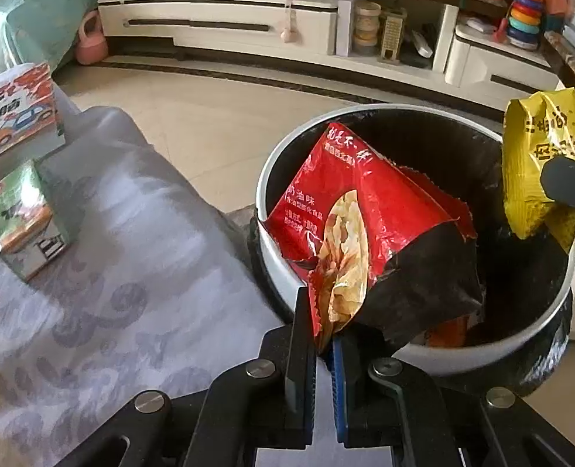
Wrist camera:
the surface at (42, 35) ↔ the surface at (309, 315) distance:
152cm.
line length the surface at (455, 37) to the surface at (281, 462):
120cm.
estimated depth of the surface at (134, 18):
115cm.
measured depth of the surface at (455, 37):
95cm.
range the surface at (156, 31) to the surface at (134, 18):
12cm.
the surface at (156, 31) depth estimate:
118cm.
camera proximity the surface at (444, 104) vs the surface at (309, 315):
The surface at (309, 315).
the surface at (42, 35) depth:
101cm.
